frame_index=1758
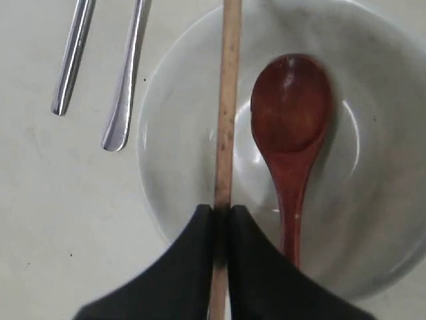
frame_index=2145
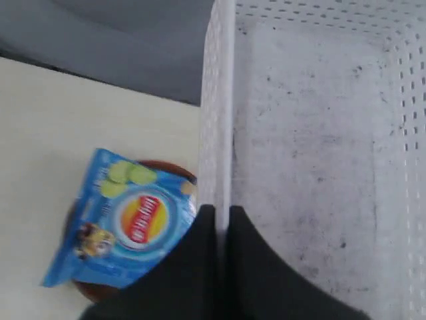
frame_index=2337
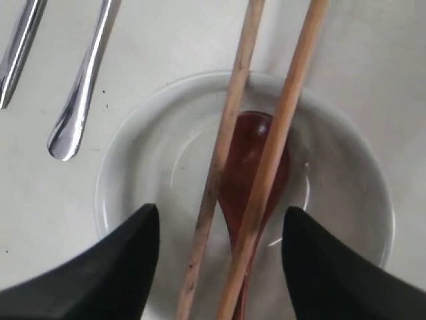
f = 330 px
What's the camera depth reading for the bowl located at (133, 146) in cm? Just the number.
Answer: 15.3
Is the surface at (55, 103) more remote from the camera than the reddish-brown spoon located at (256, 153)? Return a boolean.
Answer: True
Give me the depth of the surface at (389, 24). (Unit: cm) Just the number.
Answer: 16.2
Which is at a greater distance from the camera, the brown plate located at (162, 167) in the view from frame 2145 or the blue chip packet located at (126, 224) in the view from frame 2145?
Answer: brown plate
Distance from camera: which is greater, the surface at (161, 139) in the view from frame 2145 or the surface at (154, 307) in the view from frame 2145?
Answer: surface at (161, 139) in the view from frame 2145
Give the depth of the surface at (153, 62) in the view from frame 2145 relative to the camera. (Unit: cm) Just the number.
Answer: 79.6
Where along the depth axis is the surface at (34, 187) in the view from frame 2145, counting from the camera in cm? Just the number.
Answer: 32.9
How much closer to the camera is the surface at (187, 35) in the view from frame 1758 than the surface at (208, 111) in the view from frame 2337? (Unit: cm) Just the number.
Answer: 2.8
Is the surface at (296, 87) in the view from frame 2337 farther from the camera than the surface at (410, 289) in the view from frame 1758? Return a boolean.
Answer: False
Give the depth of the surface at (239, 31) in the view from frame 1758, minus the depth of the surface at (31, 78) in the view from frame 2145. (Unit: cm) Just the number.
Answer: -25.4
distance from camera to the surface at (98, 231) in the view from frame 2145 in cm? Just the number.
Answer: 28.2
